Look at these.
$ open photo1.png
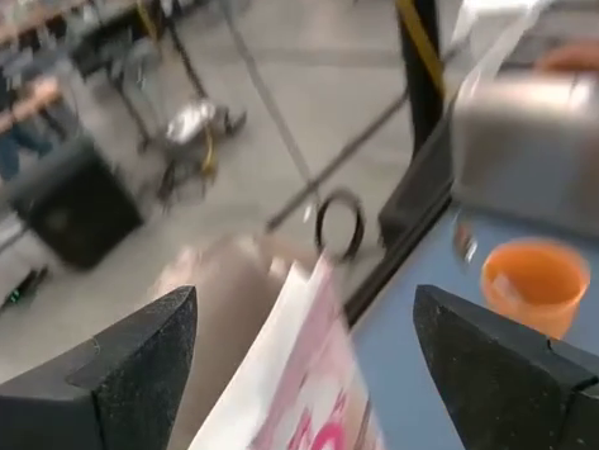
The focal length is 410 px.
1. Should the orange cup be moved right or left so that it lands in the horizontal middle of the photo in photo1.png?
left
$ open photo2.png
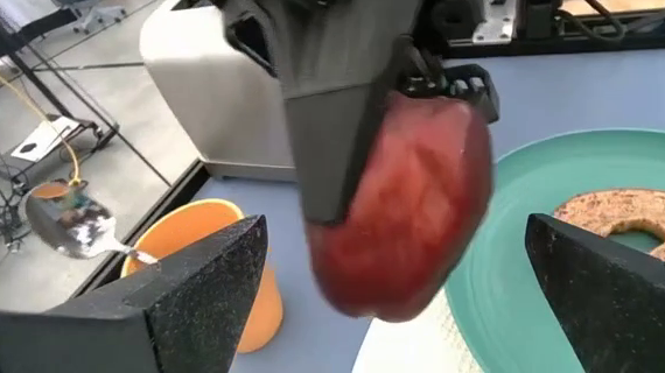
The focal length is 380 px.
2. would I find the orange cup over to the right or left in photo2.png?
left
